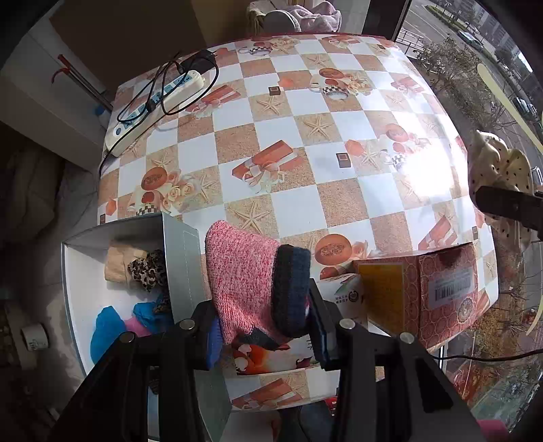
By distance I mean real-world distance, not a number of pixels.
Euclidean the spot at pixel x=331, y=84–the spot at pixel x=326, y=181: 21.2 cm
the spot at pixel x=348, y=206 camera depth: 27.6 cm
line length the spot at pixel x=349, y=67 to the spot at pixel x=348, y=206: 32.1 cm
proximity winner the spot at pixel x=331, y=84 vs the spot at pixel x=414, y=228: The spot at pixel x=414, y=228
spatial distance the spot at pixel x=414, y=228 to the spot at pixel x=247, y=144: 29.0 cm
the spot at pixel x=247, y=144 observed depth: 30.0 cm
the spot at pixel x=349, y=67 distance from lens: 31.6 cm
